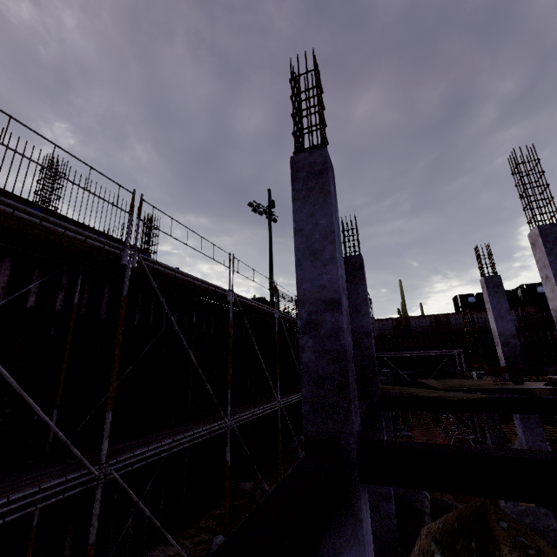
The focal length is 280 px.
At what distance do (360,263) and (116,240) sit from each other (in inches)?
442

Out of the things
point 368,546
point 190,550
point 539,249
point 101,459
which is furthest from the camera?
point 190,550

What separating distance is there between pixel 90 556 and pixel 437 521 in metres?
5.89

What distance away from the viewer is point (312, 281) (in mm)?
3832

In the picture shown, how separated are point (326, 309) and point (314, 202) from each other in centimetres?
161

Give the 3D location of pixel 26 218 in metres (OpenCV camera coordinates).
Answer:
(-3.78, -0.89, 4.18)

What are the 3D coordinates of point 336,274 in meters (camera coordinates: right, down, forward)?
(0.77, -0.05, 3.73)

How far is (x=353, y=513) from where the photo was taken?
2.97 m

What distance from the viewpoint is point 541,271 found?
7.30m

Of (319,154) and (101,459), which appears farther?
(101,459)

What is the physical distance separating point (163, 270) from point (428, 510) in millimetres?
10360

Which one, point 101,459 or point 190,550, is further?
point 190,550

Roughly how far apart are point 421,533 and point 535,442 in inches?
306

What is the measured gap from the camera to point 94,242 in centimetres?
510

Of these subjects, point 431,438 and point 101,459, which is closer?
point 101,459

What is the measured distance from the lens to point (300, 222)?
163 inches

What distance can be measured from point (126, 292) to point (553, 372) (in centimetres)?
2421

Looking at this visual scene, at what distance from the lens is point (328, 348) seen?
3.52 meters

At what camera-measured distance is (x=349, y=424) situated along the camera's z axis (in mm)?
3209

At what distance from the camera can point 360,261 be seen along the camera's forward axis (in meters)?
8.72

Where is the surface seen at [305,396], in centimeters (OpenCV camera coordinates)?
(34, 147, 347)

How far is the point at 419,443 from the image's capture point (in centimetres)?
324

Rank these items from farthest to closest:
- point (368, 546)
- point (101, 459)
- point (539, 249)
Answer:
point (539, 249) → point (101, 459) → point (368, 546)
